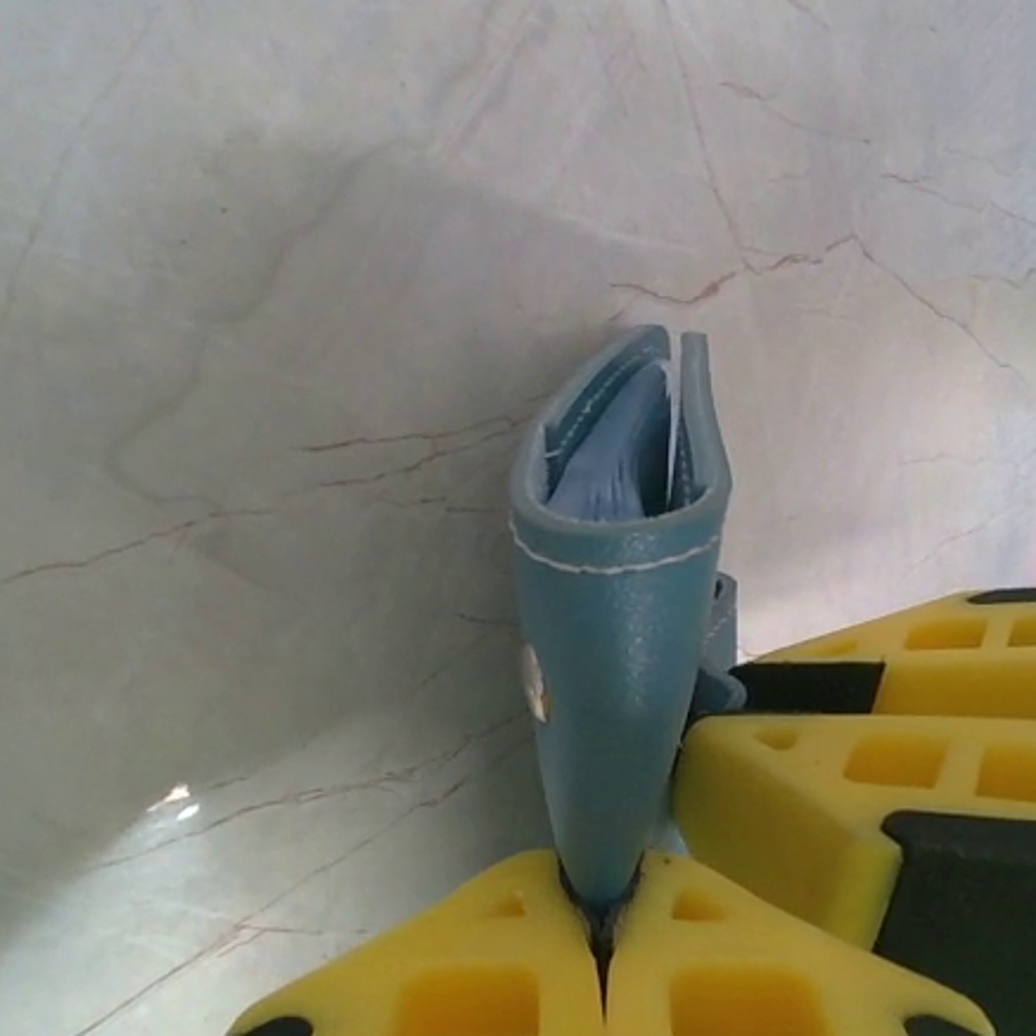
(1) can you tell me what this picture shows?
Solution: a folded teal wallet-like item with light stitching is pinched between yellow gripper fingers, over a pale marble-look surface with reddish veins.
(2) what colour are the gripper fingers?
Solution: yellow with black parts
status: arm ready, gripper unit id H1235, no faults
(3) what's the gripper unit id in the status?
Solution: the gripper unit id is H1235.
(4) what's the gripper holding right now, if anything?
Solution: it's holding a folded teal item that looks like a leather wallet.
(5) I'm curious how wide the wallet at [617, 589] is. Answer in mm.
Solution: Something like 15 millimetres.
